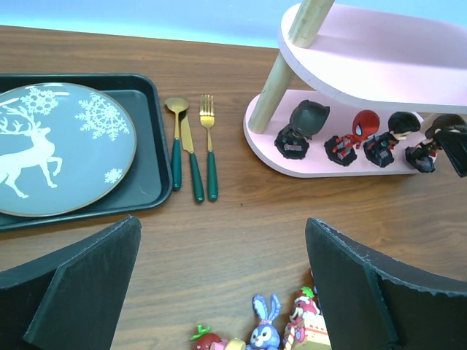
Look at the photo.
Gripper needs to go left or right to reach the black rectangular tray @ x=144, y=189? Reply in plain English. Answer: In the photo, the black rectangular tray is found to the left of the gripper.
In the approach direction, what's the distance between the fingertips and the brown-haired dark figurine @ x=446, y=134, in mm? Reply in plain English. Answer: Projected onto the approach axis, the distance from the fingertips to the brown-haired dark figurine @ x=446, y=134 comes to 253 millimeters.
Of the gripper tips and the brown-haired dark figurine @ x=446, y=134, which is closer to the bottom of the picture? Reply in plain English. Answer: The gripper tips are nearer the bottom of the picture than the brown-haired dark figurine @ x=446, y=134.
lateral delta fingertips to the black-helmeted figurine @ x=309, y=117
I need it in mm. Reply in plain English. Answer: I need to move sideways to line up with the black-helmeted figurine @ x=309, y=117, and the move is 104 millimeters right.
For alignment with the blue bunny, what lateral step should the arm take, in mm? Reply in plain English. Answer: To line the gripper up with the blue bunny, it needs to move 38 millimeters right.
